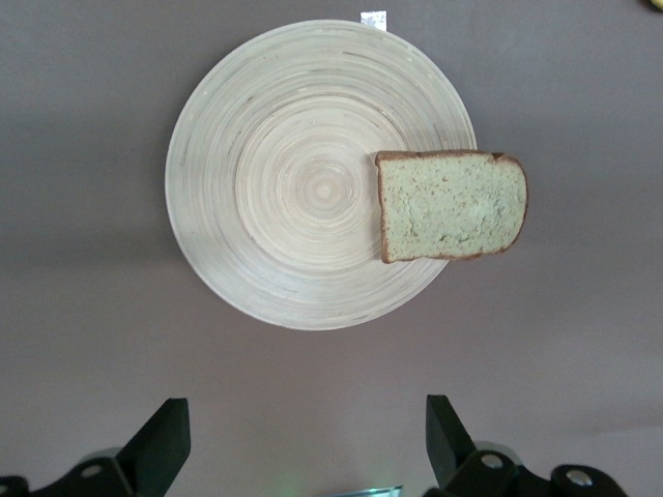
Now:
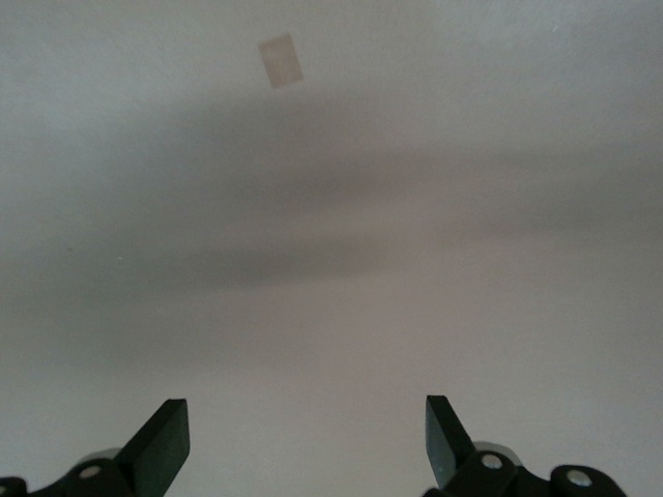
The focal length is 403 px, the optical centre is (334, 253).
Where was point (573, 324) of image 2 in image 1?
[513, 258]
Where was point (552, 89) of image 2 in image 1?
[531, 93]
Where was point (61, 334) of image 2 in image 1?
[86, 238]
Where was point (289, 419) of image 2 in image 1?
[295, 335]
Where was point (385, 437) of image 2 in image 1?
[370, 351]
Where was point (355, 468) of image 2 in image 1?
[338, 382]
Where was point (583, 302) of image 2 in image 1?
[522, 242]
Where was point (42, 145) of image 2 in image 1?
[144, 43]
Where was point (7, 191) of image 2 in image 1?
[86, 78]
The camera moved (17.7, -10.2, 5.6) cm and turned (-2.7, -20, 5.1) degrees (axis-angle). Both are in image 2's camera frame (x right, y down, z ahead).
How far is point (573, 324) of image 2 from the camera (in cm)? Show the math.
Same point in image 1: (513, 258)
Lens distortion: small
Without the rotation = (513, 258) rotated by (2.7, 20, -5.1) degrees = (722, 210)
Disparity in x = 722 − 573 = 149 px
Pixels from centre = 722 − 334 = 388 px
Depth = (focal length × move right − pixels from centre × move ahead) / disparity = (403 × 17.7 − 388 × 5.6) / 149 = (7133.1 − 2172.8) / 149 = 4960.3 / 149 = 33.3 cm
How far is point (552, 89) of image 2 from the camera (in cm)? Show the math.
Same point in image 1: (531, 93)
Lens distortion: small
Without the rotation = (531, 93) rotated by (2.7, 20, -5.1) degrees = (737, -10)
Disparity in x = 737 − 552 = 185 px
Pixels from centre = 737 − 334 = 403 px
Depth = (focal length × move right − pixels from centre × move ahead) / disparity = (403 × 17.7 − 403 × 5.6) / 185 = (7133.1 − 2256.8) / 185 = 4876.3 / 185 = 26.4 cm
